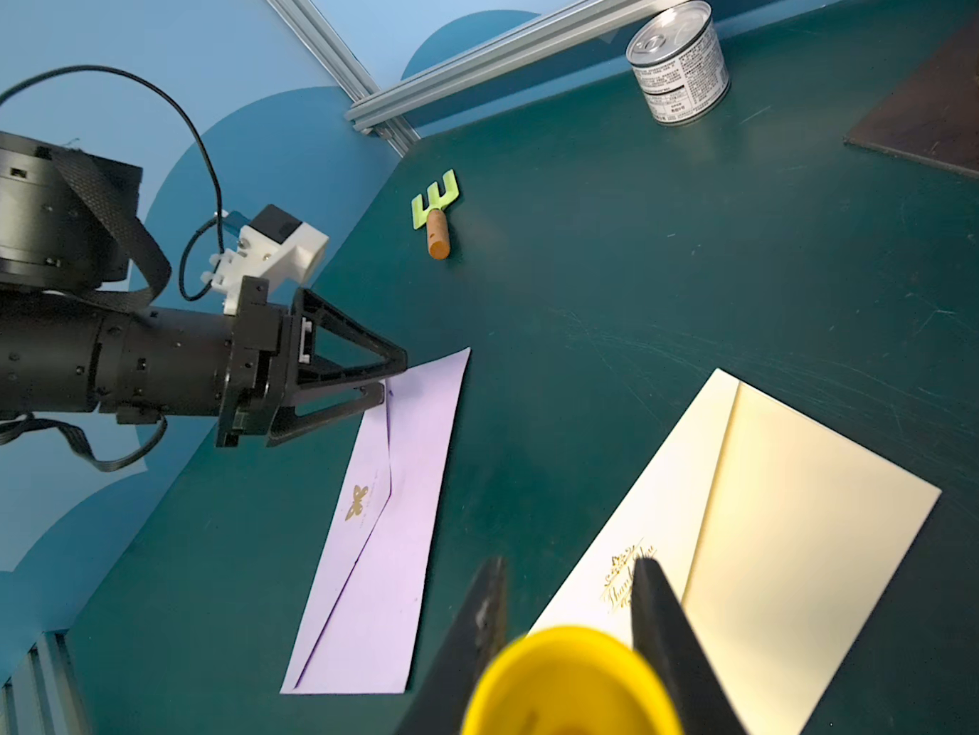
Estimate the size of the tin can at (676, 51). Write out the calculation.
Real span ≈ 10.2 cm
Opposite edges: (659, 13), (704, 113)
Span in the image = sqrt((704 - 659)^2 + (113 - 13)^2) = 110 px
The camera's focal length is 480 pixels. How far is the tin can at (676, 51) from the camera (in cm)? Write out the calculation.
Distance = focal length * real span / span in the image = 480 * 10.2 / 110 = 44.5 cm
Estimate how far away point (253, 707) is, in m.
0.318
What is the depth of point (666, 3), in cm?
45.4
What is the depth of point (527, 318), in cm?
40.3
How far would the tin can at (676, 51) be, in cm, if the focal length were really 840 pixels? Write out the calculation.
Distance = focal length * real span / span in the image = 840 * 10.2 / 110 = 77.9 cm
